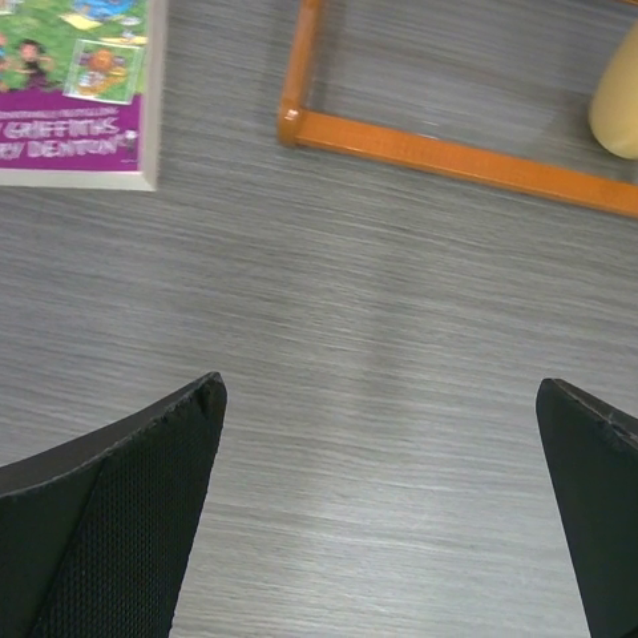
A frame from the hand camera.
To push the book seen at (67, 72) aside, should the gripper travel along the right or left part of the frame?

left

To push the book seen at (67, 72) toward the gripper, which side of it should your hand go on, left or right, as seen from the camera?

left

